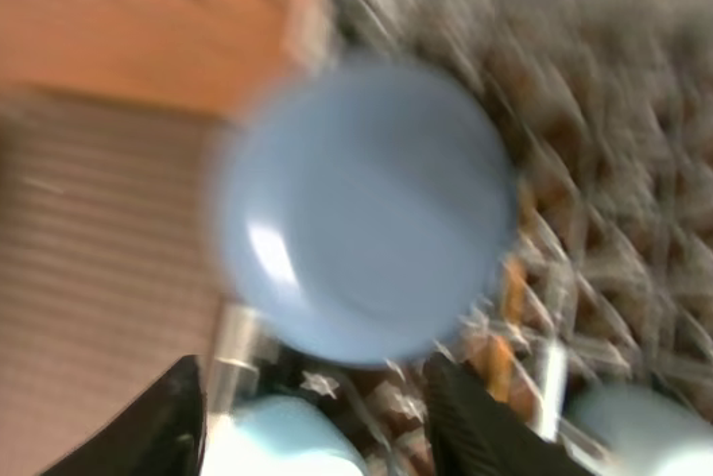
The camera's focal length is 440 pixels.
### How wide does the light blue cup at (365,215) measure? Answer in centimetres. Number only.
18

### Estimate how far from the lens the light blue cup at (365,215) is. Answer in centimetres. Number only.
24

